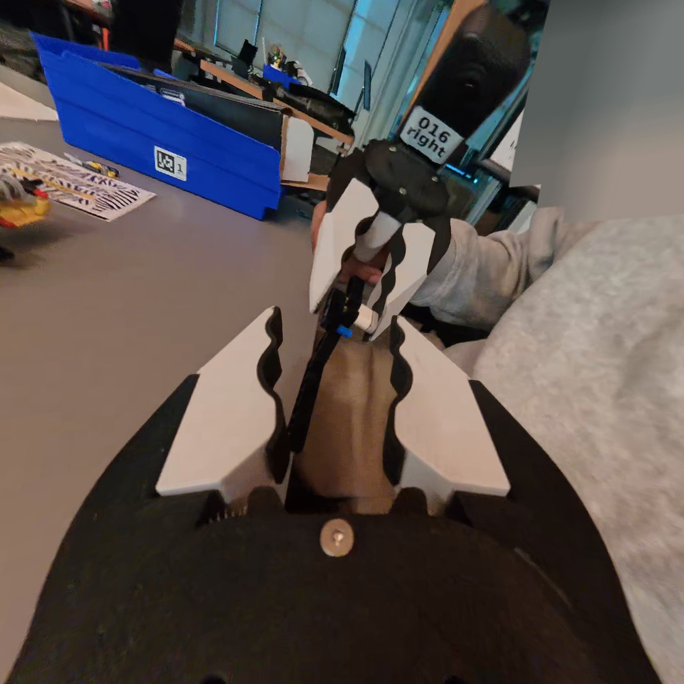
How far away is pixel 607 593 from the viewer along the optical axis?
47 millimetres

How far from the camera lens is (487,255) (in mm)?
315

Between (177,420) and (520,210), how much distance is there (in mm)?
792

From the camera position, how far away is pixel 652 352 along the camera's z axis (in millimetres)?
170

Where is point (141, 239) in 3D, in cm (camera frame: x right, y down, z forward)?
(-20.8, -10.6, 29.7)

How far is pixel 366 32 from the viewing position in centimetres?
487.3

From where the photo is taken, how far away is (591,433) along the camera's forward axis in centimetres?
17.1

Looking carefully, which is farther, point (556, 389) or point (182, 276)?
point (182, 276)

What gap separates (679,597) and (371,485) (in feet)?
0.479

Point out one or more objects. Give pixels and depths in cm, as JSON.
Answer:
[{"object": "blue bin", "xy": [166, 140], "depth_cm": 37.7}, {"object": "printed sheet", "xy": [74, 185], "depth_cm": 31.9}, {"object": "grey table", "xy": [148, 296], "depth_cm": 24.4}, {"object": "yellow model", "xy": [22, 211], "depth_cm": 22.6}]

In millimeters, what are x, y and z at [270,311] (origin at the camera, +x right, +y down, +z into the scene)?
(-32, -14, 128)

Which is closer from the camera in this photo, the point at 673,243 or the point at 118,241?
the point at 673,243

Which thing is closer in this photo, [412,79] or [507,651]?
[507,651]

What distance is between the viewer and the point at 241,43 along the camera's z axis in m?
4.971

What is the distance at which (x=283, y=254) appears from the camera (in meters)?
0.399

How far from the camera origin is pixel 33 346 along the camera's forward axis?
0.578 feet

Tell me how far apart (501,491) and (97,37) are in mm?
4635

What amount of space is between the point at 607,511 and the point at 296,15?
286.30 inches
